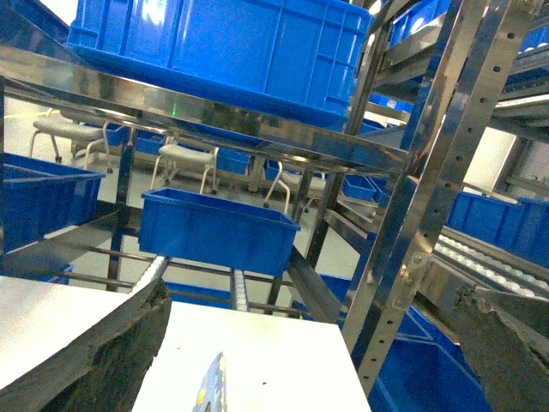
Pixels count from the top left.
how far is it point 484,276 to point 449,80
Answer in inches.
19.0 in.

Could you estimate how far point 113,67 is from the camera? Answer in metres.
0.486 m.

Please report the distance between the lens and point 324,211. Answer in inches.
49.2 in.

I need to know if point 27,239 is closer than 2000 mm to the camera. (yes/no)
Yes.

